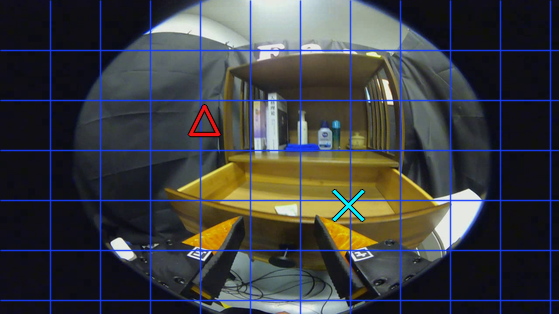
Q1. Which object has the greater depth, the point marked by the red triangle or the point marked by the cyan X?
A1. the point marked by the red triangle

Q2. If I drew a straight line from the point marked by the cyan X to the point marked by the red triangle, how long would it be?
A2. Approximately 102.9 centimetres.

